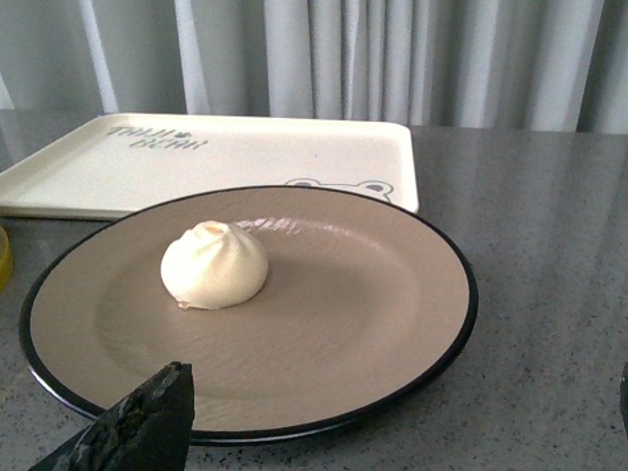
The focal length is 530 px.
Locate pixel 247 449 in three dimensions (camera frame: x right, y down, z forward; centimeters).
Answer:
(-3.0, 9.7, 23.7)

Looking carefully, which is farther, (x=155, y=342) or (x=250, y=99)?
(x=250, y=99)

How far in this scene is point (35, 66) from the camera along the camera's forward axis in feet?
2.453

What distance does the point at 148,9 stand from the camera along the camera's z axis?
0.692 metres

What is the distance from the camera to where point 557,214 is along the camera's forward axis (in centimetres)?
44.8

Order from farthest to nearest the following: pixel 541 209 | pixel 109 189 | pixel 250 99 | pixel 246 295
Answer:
pixel 250 99 → pixel 109 189 → pixel 541 209 → pixel 246 295

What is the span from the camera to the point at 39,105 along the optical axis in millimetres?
769

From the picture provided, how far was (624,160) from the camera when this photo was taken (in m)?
0.572

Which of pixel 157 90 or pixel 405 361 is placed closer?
pixel 405 361

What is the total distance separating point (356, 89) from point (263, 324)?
0.466m

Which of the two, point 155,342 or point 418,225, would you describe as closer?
point 155,342

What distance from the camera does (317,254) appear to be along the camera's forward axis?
1.115 feet

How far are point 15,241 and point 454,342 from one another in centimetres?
35.4

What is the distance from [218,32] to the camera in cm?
67.3

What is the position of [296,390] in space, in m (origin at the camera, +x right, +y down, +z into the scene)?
(-0.008, 0.069, 0.233)

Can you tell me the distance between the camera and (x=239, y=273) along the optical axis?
0.286 meters

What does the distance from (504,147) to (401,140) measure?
0.129m

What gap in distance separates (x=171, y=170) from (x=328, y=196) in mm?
243

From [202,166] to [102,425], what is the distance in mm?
491

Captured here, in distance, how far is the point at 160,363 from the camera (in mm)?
259

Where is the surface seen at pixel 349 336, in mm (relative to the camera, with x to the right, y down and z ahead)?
(19, 53, 271)

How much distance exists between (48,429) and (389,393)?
166mm

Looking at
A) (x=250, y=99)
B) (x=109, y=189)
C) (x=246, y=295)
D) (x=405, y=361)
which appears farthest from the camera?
(x=250, y=99)
